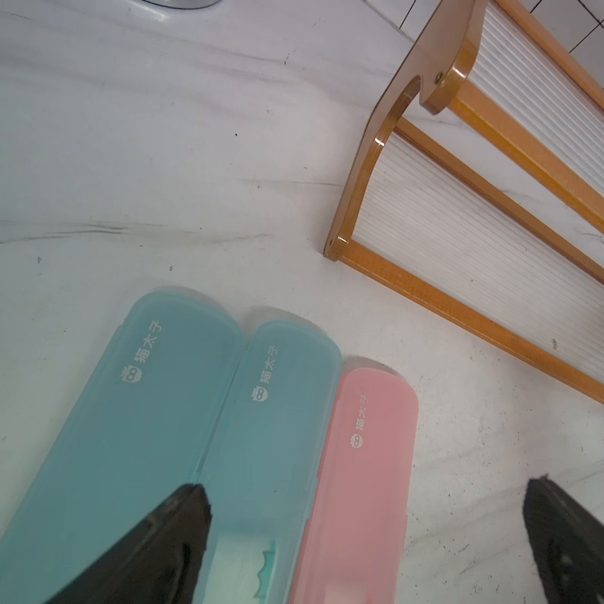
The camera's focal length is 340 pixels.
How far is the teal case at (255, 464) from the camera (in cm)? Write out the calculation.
Actual size ≈ 7.6 cm
Opposite edges: (207, 455), (317, 477)
Size in pixels = √((317 - 207)² + (477 - 455)²) = 112 px
Depth = focal length × actual size / size in pixels = 340 × 7.6 / 112 = 23.1 cm
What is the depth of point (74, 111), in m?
0.241
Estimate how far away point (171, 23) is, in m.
0.294
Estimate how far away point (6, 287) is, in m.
0.200
